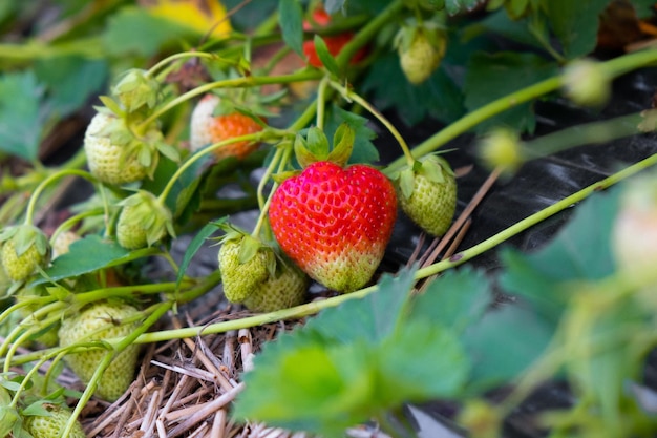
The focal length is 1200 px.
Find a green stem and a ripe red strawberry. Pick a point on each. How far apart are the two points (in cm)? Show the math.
Green stem: at (232, 85), depth ≈ 39.1 cm
Ripe red strawberry: at (335, 222), depth ≈ 35.9 cm
Gap in the image plane ≈ 5.5 cm
Depth gap = 39.1 - 35.9 = 3.2 cm
Straight-line distance = √(gap in the image plane² + depth gap²) = √(5.5² + 3.2²) = 6.4 cm
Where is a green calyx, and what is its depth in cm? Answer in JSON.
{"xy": [425, 170], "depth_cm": 37.0}
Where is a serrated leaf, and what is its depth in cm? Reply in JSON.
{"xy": [308, 384], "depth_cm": 26.8}
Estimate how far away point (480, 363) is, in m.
0.28
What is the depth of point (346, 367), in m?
0.27
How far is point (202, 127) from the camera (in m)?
0.43
